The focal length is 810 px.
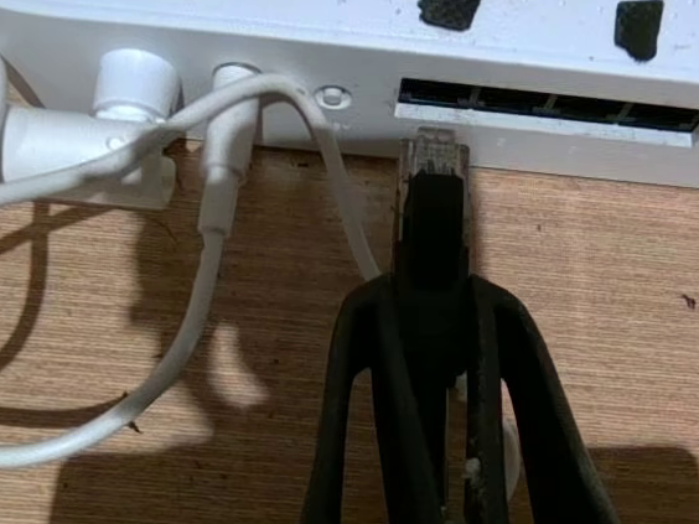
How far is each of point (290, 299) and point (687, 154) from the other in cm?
7.9

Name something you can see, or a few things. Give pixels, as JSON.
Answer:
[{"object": "ethernet cable", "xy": [430, 223]}]

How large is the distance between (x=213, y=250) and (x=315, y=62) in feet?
0.117

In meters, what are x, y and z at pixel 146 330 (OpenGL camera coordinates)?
(-0.036, -0.012, -0.145)

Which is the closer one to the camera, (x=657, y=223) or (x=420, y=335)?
(x=420, y=335)

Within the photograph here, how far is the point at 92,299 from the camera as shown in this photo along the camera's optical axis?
146mm

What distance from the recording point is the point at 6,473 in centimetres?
13.3

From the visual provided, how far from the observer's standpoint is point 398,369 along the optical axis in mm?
107

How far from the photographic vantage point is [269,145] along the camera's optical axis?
16.0 cm

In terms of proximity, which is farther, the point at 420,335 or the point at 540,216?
the point at 540,216

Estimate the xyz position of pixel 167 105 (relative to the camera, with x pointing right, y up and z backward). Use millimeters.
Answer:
(-30, 26, -137)

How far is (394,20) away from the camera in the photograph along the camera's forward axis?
13.1 centimetres

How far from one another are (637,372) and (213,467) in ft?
0.260

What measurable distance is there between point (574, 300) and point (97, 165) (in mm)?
89

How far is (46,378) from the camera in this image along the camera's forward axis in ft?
0.459

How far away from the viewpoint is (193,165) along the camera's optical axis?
0.523 feet

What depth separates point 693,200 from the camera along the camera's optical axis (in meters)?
0.163
